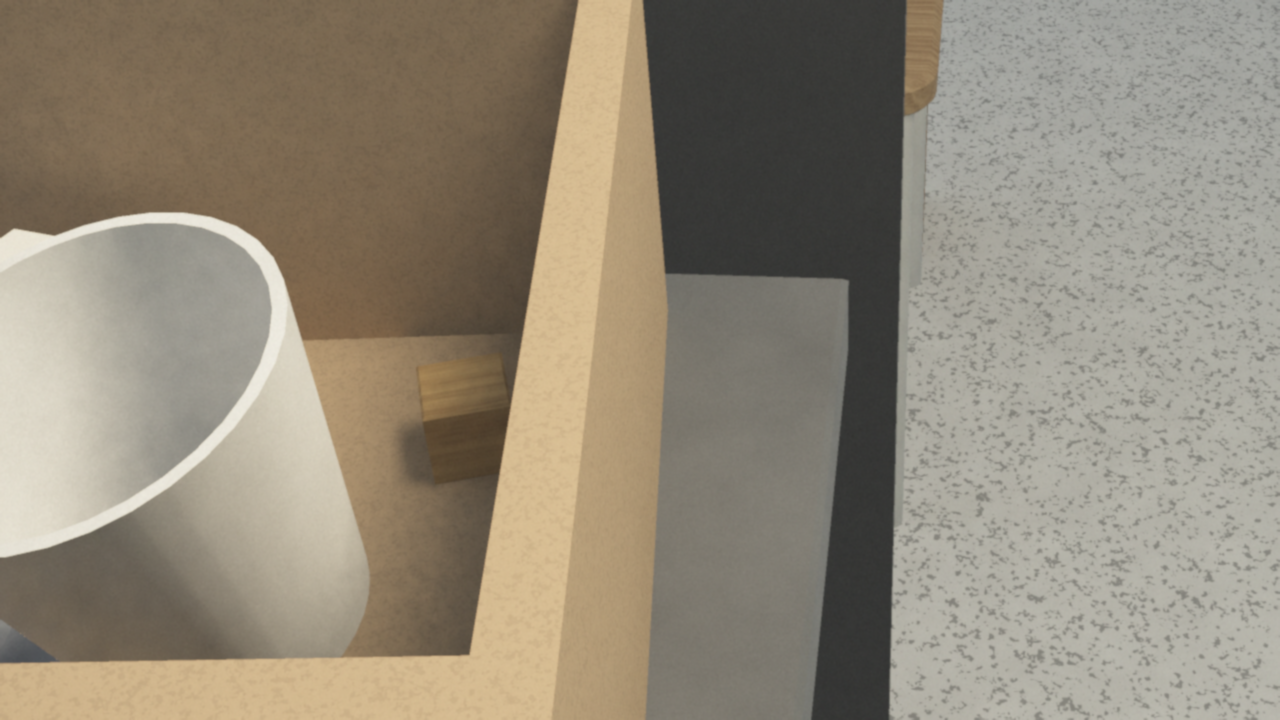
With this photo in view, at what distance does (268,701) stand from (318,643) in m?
0.107

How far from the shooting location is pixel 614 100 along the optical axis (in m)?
0.372

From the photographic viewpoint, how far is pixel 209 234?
1.102 ft

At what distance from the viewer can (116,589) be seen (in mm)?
299

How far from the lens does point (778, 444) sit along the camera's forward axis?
0.458m

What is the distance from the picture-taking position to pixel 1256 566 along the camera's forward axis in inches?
57.50

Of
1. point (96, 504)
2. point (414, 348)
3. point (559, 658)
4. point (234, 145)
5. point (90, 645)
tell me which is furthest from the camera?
point (414, 348)

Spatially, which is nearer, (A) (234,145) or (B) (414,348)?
(A) (234,145)

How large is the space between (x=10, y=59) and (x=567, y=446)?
0.831 ft

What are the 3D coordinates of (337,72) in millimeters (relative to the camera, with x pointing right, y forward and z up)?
(-82, 450, 78)

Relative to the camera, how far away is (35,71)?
0.454 meters

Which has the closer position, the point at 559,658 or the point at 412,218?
the point at 559,658

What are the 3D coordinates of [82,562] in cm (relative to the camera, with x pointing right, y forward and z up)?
(-9.7, 29.0, -3.5)

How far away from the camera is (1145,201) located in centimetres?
192.1

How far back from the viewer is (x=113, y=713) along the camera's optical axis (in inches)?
9.49

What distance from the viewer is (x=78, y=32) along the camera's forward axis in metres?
0.446

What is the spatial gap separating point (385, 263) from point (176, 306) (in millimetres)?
138

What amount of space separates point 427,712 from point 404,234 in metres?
0.263

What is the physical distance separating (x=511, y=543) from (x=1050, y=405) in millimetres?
1453

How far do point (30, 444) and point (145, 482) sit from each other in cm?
3.0

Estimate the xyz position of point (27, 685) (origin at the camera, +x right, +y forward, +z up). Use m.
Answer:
(-0.091, 0.247, -0.048)

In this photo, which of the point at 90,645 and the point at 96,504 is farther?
the point at 96,504

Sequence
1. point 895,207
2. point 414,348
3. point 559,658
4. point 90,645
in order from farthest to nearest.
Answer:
1. point 895,207
2. point 414,348
3. point 90,645
4. point 559,658
